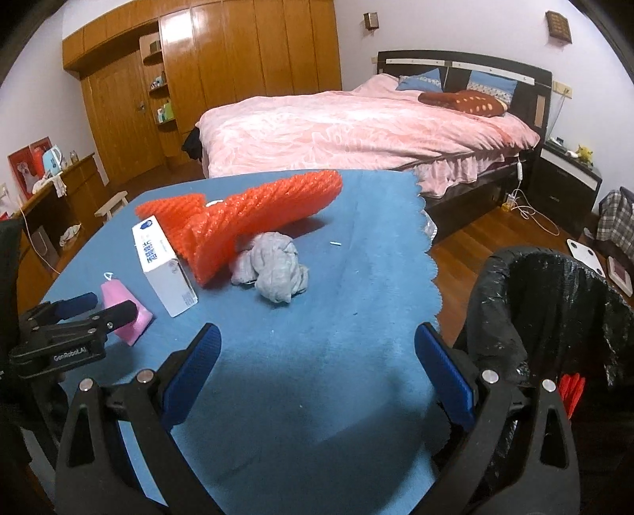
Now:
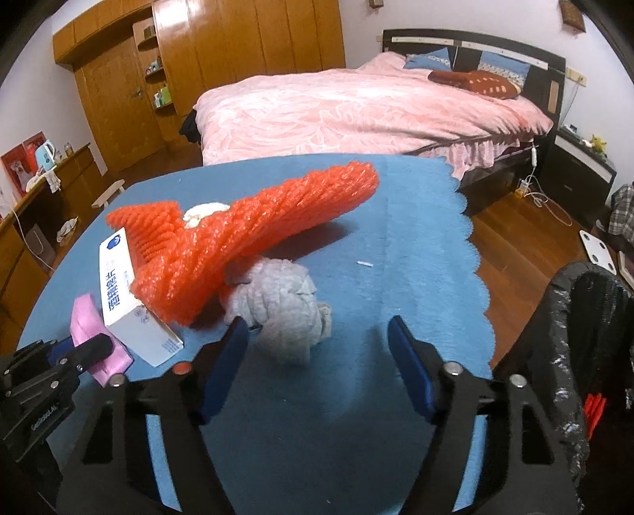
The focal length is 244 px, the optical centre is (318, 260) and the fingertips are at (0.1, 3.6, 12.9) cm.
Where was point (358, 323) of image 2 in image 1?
[327, 281]
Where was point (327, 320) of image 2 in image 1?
[304, 275]
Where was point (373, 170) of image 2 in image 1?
[338, 175]
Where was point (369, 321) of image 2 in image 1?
[335, 280]
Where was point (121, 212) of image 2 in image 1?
[150, 204]
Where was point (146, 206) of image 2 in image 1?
[176, 197]
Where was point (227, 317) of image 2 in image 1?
[234, 277]
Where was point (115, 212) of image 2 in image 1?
[145, 205]
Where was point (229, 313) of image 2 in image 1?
[236, 272]
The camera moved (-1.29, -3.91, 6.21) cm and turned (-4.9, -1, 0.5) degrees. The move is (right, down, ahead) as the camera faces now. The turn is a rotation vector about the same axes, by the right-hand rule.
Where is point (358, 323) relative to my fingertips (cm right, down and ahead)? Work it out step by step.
Same point in image 1: (327, 281)
Lens distortion: small
Corrected for the turn = (327, 281) rotated by (4.9, 1, -0.5) degrees = (331, 260)
Parallax in y = 260 - 323 = -63 px
Pixels from centre = 260 - 260 = 0 px
Depth = (focal length * move down - pixels from centre * move ahead) / parallax = (244 * (-3.91) - 0 * 6.21) / (-63) = (-954.04 - 0) / (-63) = -954.04 / (-63) = 15.1 cm
Right of the camera ~ 2.6 cm
Down from the camera ~ 4.0 cm
From the fingertips = (right, down, depth) - fingertips = (2.6, 4.0, 15.1) - (0.1, 3.6, 12.9) = (2.5, 0.4, 2.2) cm
Between the fingers? no
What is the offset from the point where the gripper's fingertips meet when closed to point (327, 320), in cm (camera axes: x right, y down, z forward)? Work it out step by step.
Same point in image 1: (304, 275)
Lens distortion: small
Corrected for the turn = (304, 275) rotated by (4.9, 1, -0.5) degrees = (308, 254)
Parallax in y = 254 - 320 = -66 px
Pixels from centre = 254 - 260 = -6 px
Depth = (focal length * move down - pixels from centre * move ahead) / parallax = (244 * (-3.91) - (-6) * 6.21) / (-66) = (-954.04 - (-37.26)) / (-66) = -916.78 / (-66) = 13.9 cm
Right of the camera = (x - centre x) * depth / focal length = (327 - 318) * 13.9 / 244 = 0.5 cm
Down from the camera = (y - centre y) * depth / focal length = (320 - 260) * 13.9 / 244 = 3.4 cm
From the fingertips = (right, down, depth) - fingertips = (0.5, 3.4, 13.9) - (0.1, 3.6, 12.9) = (0.4, -0.2, 1.0) cm
Between the fingers? maybe
